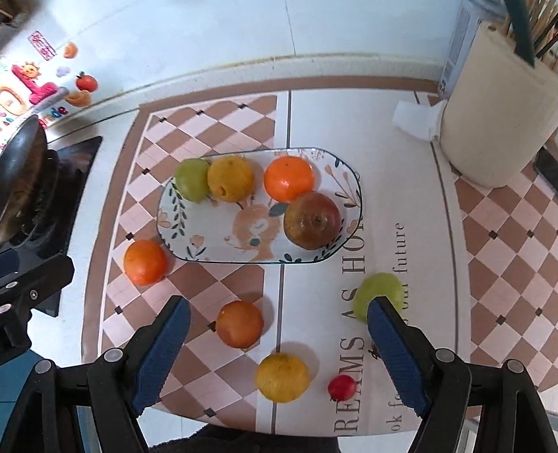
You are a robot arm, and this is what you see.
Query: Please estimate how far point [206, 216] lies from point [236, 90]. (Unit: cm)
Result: 26.0 centimeters
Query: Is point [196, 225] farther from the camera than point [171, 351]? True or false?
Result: true
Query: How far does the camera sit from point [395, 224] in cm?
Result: 33.2 centimeters
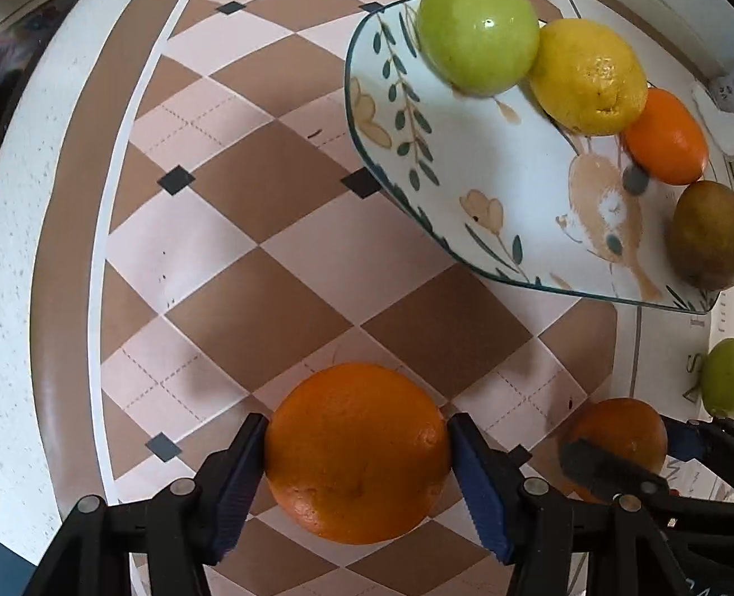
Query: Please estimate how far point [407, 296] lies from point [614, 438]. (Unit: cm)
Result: 11.0 centimeters
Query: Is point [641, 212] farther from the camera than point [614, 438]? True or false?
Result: true
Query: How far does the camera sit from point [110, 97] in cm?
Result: 12.5 centimeters
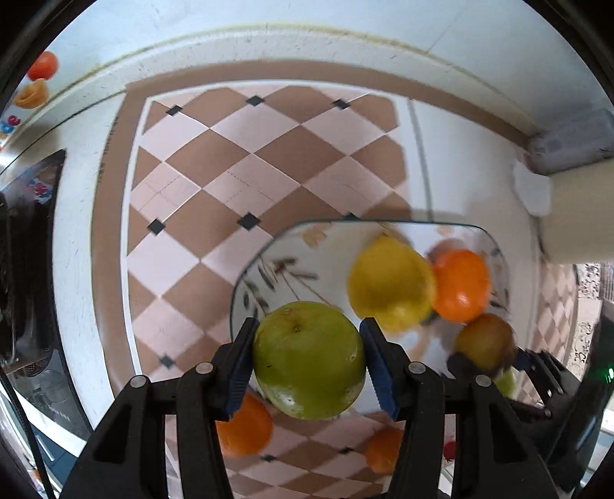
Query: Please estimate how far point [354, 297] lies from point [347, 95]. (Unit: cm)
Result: 19.6 centimeters
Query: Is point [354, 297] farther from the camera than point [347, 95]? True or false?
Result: false
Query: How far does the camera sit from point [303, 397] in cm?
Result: 8.4 centimeters
